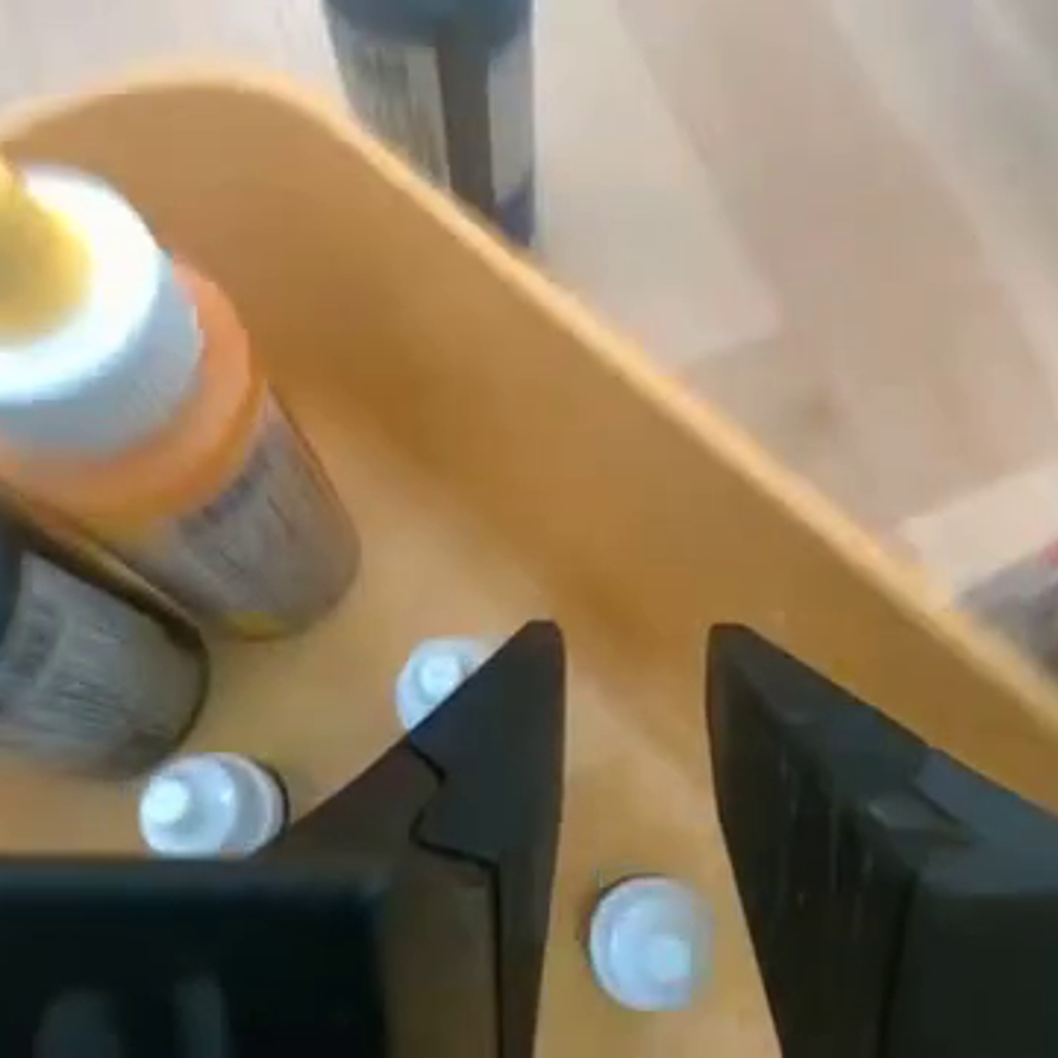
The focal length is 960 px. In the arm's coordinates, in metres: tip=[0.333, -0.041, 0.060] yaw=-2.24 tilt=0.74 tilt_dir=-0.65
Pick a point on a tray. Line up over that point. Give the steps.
Tray: at (559, 498)
Going straight down, the gripper lands at: (611, 771)
Offset right in the picture ≈ -0.009 m
Offset up in the picture ≈ 0.039 m
Picture right, in the arm's axes = (cos(yaw), sin(yaw)) = (cos(-2.24), sin(-2.24)) = (-0.620, -0.784)
Picture up, in the arm's axes = (-sin(yaw), cos(yaw)) = (0.784, -0.620)
Move = offset right × picture right + offset up × picture up = -0.009 × (-0.620, -0.784) + 0.039 × (0.784, -0.620) = (0.036, -0.017) m
New position = tip + move = (0.333, -0.041) + (0.036, -0.017) = (0.369, -0.058) m
Distance to move = √(0.036² + (-0.017)²) = 0.040 m
Lined up before moving (within 0.02 m)? 0.040 ≥ 0.02, so no
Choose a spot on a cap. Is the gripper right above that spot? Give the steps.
Cap: at (650, 927)
Going straight down, the gripper lands at: (611, 771)
Offset right in the picture ≈ 0.005 m
Offset up in the picture ≈ -0.025 m
Picture right, in the arm's axes = (cos(yaw), sin(yaw)) = (cos(-2.24), sin(-2.24)) = (-0.620, -0.784)
Picture up, in the arm's axes = (-sin(yaw), cos(yaw)) = (0.784, -0.620)
Move = offset right × picture right + offset up × picture up = 0.005 × (-0.620, -0.784) + (-0.025) × (0.784, -0.620) = (-0.023, 0.012) m
New position = tip + move = (0.333, -0.041) + (-0.023, 0.012) = (0.310, -0.029) m
Distance to move = √((-0.023)² + 0.012²) = 0.026 m
Lined up (within 0.02 m)? 0.026 ≥ 0.02, so no
